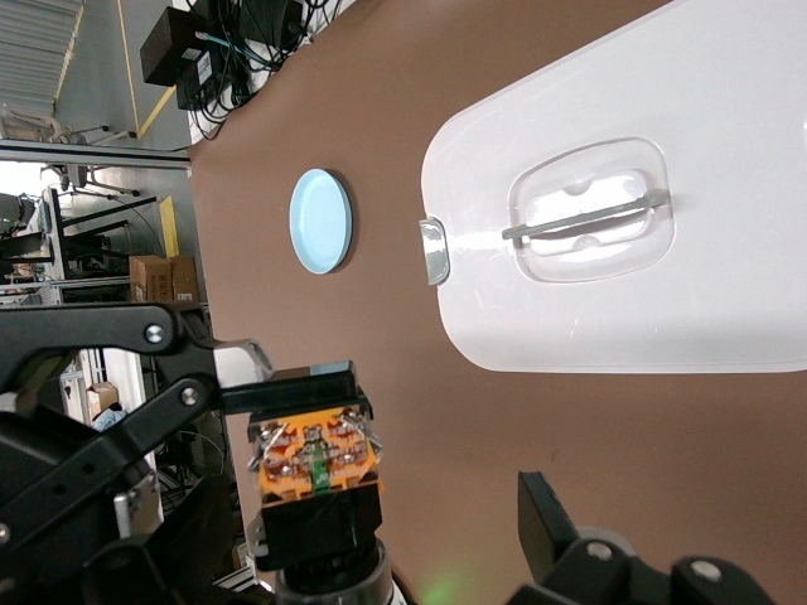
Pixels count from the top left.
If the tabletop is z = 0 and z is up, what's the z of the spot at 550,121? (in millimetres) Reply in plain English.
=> It's 153 millimetres up.
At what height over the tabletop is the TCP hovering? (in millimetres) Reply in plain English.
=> I'd estimate 405 millimetres.
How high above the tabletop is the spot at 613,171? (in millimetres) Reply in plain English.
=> It's 153 millimetres up.
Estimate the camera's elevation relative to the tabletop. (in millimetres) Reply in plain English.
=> The camera is at 500 millimetres.
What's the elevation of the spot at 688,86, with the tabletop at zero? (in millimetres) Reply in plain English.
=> Its height is 154 millimetres.
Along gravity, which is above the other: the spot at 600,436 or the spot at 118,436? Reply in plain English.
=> It's the spot at 118,436.
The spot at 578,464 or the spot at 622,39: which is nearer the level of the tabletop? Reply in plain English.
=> The spot at 578,464 is lower.
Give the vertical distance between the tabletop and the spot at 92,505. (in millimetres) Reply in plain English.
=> Its height is 480 millimetres.
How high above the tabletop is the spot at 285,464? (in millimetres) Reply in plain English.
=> Its height is 441 millimetres.
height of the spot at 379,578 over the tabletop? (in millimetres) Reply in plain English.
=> It's 421 millimetres up.
